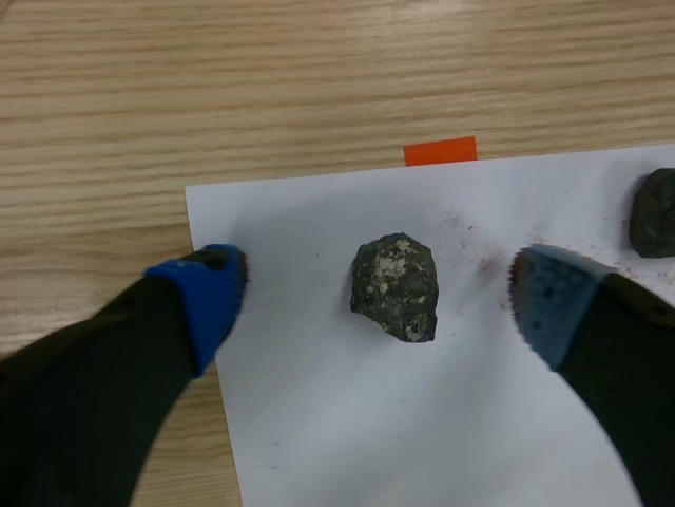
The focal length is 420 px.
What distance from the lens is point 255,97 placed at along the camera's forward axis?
0.109 metres

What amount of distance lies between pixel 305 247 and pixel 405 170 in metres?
0.036

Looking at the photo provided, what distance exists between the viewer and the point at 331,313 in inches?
4.96

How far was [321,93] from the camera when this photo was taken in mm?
110

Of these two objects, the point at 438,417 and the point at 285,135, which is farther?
the point at 438,417

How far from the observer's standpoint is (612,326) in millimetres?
81

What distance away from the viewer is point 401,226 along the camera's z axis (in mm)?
120

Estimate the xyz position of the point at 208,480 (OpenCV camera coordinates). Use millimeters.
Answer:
(-45, 74, 139)

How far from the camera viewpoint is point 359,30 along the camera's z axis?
106 millimetres

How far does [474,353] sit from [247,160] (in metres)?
0.091

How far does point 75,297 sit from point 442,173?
0.112 m

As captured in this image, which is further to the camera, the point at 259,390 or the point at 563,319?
the point at 259,390

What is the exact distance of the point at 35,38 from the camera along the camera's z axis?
0.335ft

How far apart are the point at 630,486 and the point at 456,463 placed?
69mm

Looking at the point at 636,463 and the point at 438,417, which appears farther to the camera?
the point at 438,417

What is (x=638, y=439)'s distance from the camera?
7.8 cm

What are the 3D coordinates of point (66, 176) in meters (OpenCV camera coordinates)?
(-0.074, -0.023, 0.111)

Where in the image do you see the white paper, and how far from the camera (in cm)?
(315, 421), 13.6 cm
